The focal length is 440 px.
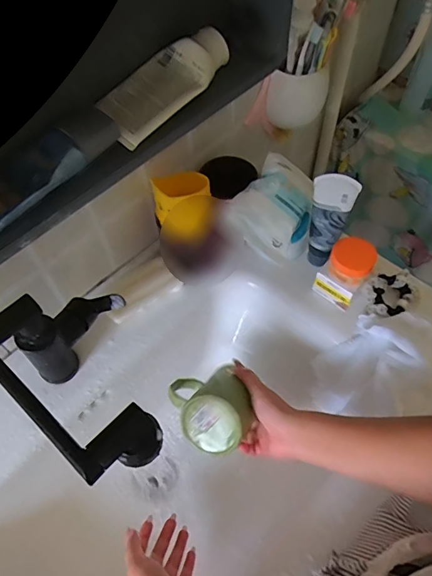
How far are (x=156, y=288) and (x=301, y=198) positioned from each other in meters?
0.245

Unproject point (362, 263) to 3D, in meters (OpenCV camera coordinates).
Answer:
(0.196, -0.033, 0.589)

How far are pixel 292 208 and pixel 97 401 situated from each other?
37.9 cm

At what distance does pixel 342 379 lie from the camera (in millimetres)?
588

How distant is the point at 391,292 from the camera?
0.636 meters

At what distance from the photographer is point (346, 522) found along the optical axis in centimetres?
50.2

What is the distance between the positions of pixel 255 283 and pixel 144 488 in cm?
34.0

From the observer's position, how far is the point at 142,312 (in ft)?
2.083

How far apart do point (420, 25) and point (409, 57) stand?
0.076 m

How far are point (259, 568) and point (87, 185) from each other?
1.445 feet

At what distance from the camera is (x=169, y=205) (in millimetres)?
579

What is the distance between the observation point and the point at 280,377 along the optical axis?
65.1 centimetres

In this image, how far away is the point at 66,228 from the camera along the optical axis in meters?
0.562

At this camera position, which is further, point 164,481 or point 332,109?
point 332,109

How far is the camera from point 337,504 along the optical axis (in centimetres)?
51.4

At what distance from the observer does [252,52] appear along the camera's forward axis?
1.747 feet

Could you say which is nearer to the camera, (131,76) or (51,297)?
(131,76)

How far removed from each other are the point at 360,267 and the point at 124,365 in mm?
349

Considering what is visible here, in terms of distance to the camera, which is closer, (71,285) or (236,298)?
(71,285)

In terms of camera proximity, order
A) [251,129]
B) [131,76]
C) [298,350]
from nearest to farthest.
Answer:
[131,76] < [298,350] < [251,129]

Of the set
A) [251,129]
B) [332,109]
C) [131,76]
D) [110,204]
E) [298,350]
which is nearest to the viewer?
[131,76]

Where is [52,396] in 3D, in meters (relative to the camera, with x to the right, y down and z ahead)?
(-0.216, 0.143, 0.582)

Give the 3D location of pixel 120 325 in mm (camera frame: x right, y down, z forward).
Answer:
(-136, 53, 628)
